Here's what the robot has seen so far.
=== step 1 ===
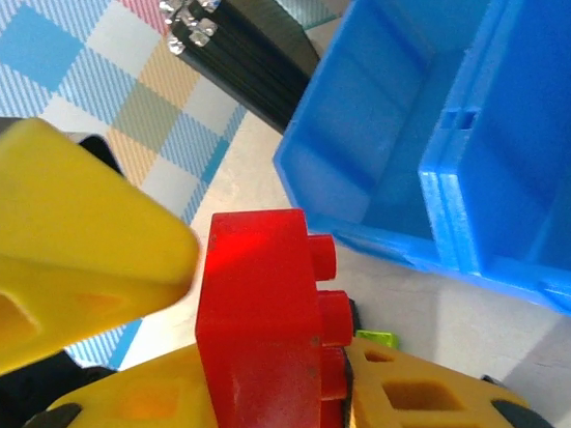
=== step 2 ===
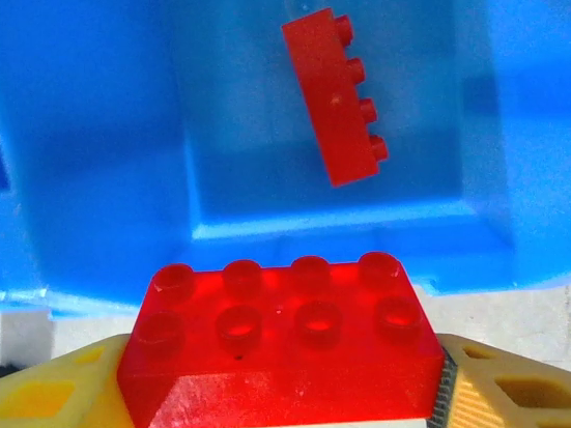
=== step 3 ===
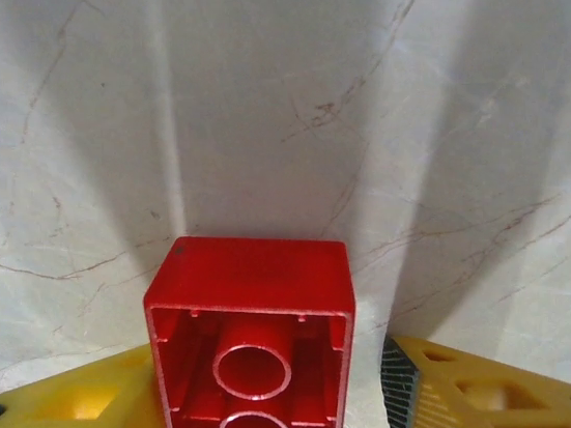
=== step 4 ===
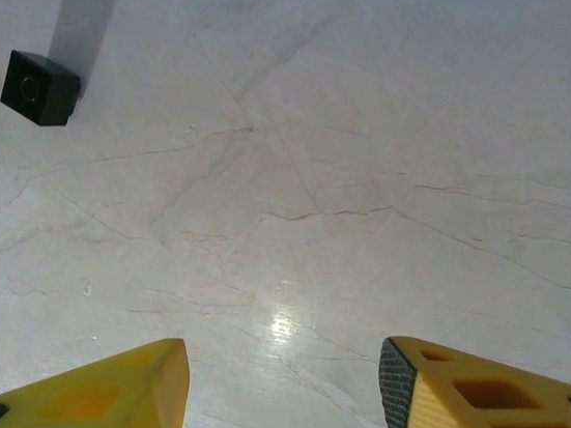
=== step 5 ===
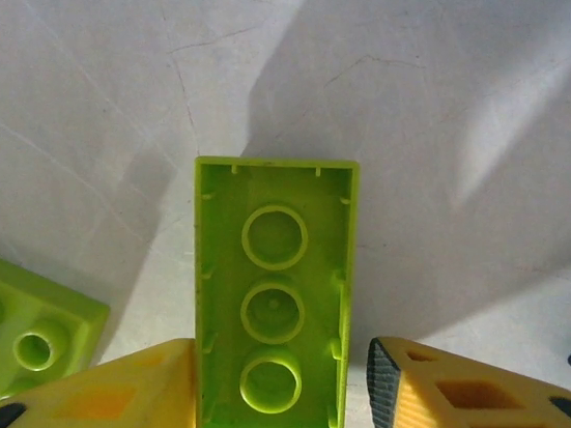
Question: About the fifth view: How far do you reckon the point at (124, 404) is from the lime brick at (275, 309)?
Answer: Around 1.3 inches.

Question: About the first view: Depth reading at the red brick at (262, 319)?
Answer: Around 2.5 inches.

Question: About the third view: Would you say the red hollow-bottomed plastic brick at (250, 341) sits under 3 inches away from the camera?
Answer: Yes.

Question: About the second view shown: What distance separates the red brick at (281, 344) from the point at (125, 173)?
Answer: Around 3.6 inches.

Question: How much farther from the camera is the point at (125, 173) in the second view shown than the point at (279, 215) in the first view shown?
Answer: 2.1 inches.

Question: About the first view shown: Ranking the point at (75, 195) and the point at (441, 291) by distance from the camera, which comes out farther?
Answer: The point at (441, 291).

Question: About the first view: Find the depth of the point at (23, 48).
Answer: Around 21.3 inches.

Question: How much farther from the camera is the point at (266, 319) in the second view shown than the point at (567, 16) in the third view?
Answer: 1.0 inches.

